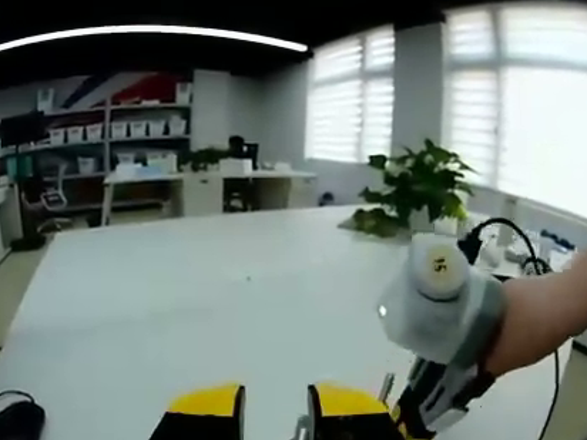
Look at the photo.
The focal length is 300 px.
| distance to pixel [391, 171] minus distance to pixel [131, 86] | -12 feet |
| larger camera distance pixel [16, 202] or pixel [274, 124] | Pixel [274, 124] |
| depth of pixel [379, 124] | 11 feet |
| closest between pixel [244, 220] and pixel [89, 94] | Pixel [244, 220] |
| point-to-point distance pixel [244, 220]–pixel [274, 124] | 16 feet |
